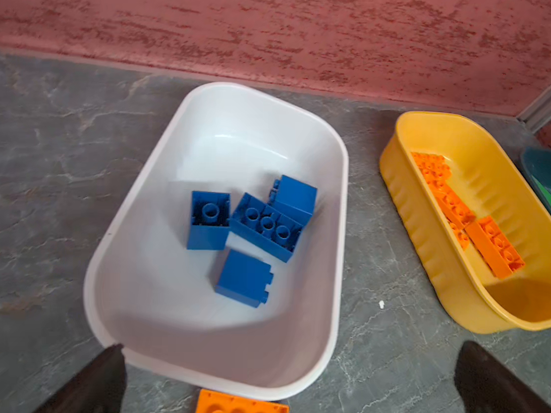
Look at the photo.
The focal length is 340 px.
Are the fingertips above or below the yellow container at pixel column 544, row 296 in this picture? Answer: below
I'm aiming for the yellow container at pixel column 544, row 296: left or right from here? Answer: right
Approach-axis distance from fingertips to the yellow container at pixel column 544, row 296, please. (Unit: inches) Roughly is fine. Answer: approx. 8in
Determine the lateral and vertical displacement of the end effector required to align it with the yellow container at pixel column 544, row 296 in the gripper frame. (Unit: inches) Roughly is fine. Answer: right 11in, then down 8in
